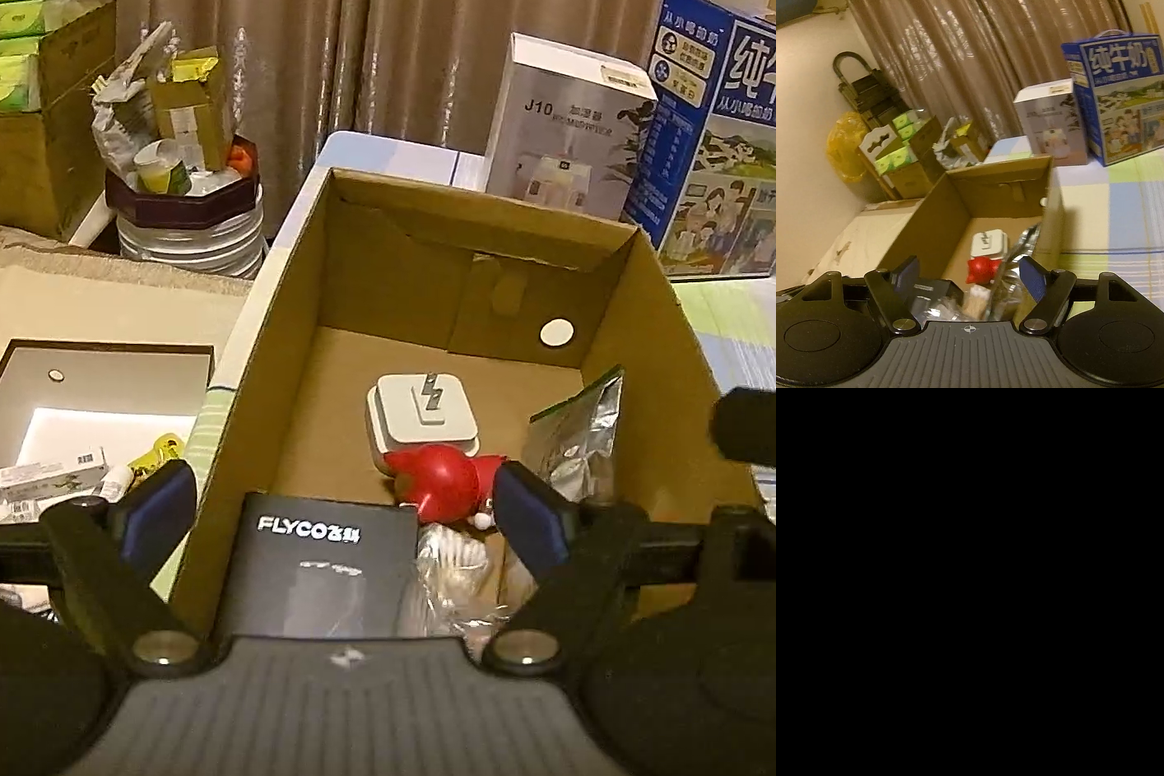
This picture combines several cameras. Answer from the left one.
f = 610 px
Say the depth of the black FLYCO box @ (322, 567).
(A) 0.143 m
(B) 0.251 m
(B) 0.251 m
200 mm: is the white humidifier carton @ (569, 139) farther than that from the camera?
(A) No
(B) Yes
(B) Yes
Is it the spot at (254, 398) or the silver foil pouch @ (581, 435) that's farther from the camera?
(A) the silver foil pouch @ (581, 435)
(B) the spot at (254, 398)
(A) the silver foil pouch @ (581, 435)
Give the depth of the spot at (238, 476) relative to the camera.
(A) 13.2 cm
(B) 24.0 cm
(B) 24.0 cm
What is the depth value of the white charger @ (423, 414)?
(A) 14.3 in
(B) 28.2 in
(A) 14.3 in
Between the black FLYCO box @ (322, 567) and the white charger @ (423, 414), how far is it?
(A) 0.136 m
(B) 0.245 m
(A) 0.136 m
